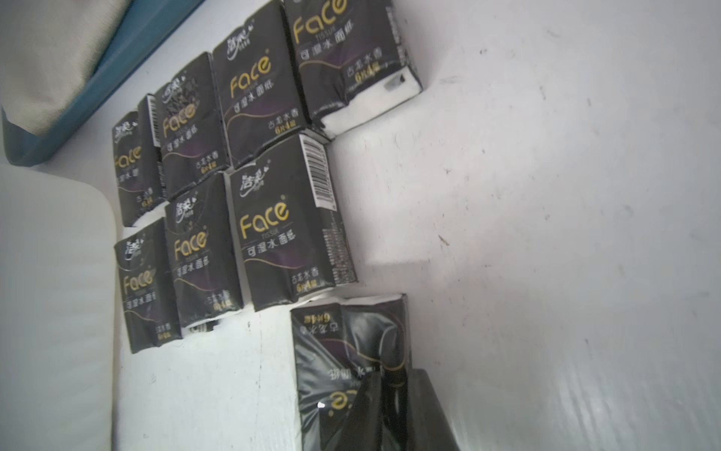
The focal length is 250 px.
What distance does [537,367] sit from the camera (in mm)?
88

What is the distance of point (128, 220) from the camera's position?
14.7 cm

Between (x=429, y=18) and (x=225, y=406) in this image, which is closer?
(x=429, y=18)

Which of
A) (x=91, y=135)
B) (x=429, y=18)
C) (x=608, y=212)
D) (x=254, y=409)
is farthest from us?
(x=91, y=135)

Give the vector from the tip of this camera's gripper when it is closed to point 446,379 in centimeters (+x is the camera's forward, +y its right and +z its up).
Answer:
(0.4, 2.7, -0.2)

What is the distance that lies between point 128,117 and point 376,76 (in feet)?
0.513

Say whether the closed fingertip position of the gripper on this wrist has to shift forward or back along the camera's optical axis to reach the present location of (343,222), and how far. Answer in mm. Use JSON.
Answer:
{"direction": "forward", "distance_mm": 23}

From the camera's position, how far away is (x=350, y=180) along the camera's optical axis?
118 mm

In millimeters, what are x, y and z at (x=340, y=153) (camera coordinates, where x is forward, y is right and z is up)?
(120, -17, 36)

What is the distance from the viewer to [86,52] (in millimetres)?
190

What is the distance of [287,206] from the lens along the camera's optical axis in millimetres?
103

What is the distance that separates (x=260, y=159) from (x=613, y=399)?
0.500ft

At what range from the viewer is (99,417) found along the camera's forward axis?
15.5 cm

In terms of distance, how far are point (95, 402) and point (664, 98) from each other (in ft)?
1.005

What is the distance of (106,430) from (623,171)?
29.3 cm

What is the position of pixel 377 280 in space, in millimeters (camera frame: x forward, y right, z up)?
(111, 1, -19)

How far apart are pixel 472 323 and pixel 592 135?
0.074 m

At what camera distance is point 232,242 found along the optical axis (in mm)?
116

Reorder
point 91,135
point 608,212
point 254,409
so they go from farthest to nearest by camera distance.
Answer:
point 91,135
point 254,409
point 608,212

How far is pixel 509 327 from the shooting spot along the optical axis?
0.302ft

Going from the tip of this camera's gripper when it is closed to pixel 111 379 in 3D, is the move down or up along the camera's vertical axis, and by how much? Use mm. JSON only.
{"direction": "down", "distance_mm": 37}

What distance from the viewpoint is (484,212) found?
9.6cm

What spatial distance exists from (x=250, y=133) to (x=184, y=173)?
4.5 cm

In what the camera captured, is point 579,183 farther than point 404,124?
No

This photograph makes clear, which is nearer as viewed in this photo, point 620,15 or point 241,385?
point 620,15

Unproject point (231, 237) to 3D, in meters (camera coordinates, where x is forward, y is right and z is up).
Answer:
(0.117, -0.067, -0.001)

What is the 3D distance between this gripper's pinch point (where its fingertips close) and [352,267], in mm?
42
